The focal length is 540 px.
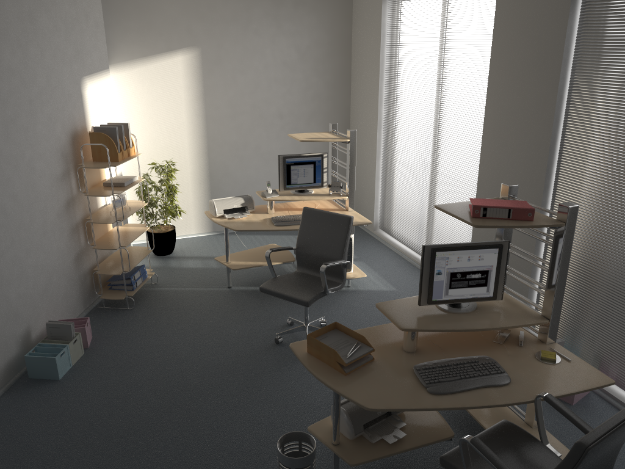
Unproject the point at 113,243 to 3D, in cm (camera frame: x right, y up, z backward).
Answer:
(-183, -9, -500)

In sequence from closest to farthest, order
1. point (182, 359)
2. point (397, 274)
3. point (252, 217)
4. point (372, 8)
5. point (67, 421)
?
point (67, 421) → point (182, 359) → point (252, 217) → point (397, 274) → point (372, 8)

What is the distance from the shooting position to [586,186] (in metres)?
3.87

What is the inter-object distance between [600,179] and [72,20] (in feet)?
14.5

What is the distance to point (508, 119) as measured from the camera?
444 cm

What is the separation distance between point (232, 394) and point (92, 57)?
3.37 metres

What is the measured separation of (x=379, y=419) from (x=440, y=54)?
3819mm

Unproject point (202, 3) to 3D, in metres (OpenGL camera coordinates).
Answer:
(-1.27, 2.65, -6.22)

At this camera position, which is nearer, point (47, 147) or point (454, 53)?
point (47, 147)

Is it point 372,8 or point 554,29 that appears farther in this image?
point 372,8

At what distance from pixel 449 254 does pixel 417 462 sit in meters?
1.28

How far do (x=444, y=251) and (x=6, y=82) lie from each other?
3.26 metres

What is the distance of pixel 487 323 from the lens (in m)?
3.06

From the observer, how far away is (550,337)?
3.14 metres

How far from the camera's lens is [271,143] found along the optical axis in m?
7.03

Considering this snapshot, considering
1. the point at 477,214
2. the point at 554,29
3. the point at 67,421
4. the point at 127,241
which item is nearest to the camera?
the point at 477,214

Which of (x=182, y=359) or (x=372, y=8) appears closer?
(x=182, y=359)

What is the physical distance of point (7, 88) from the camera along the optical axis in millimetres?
3878

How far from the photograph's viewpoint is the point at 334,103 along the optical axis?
282 inches

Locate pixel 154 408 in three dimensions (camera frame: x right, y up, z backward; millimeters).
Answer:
(-1091, -1205, -3744)

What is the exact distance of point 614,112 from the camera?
142 inches

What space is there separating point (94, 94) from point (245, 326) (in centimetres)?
260

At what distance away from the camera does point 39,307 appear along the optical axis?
436cm
